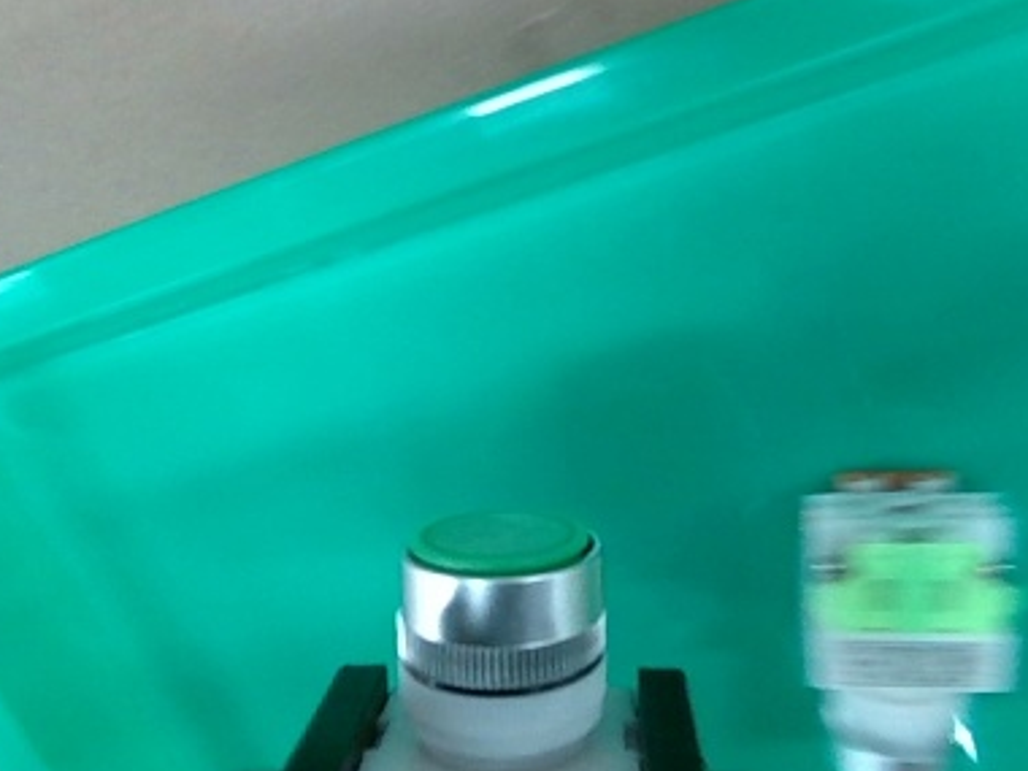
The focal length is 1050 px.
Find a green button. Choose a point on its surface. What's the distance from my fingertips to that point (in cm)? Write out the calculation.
Where the fingertips would meet: pixel (508, 727), depth ≈ 16.4 cm
Green button: pixel (477, 542), depth ≈ 14.6 cm
Ahead = object depth - fingertip depth = 14.6 - 16.4 = -1.8 cm
Right of the fingertips ≈ -0.3 cm
Down from the fingertips ≈ -3.3 cm
Distance = sqrt(ahead^2 + right^2 + down^2) = sqrt((-1.8)^2 + (-0.3)^2 + (-3.3)^2) = 3.8 cm
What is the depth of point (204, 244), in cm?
19.0
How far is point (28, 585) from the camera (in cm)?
24.6
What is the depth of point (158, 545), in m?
0.250
